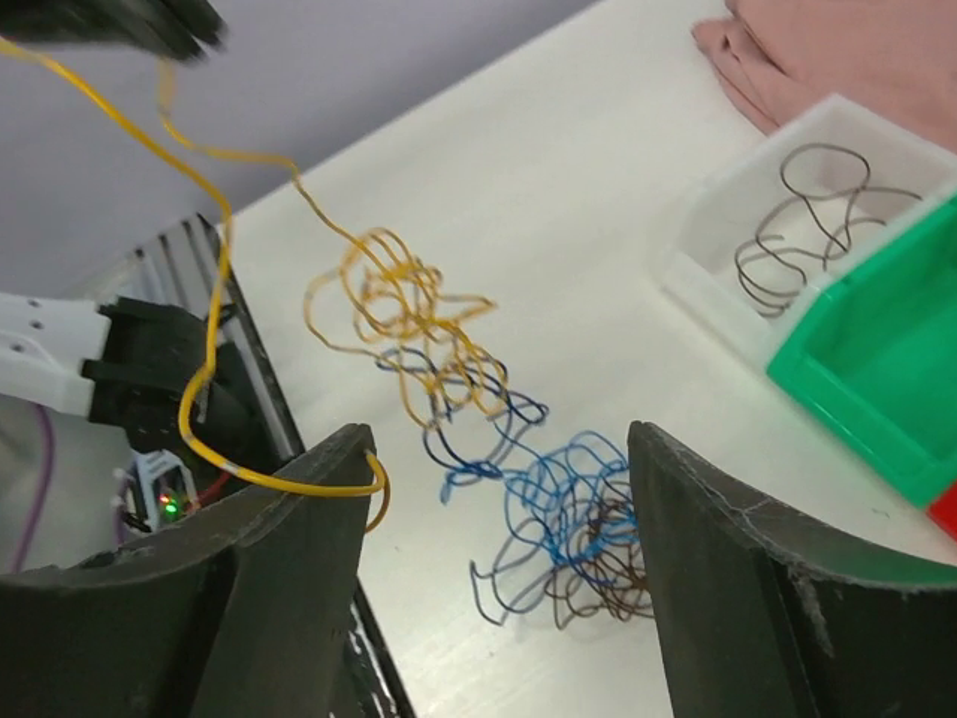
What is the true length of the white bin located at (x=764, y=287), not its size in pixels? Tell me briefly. The longest visible dimension of the white bin located at (x=764, y=287) is 18.9 cm.
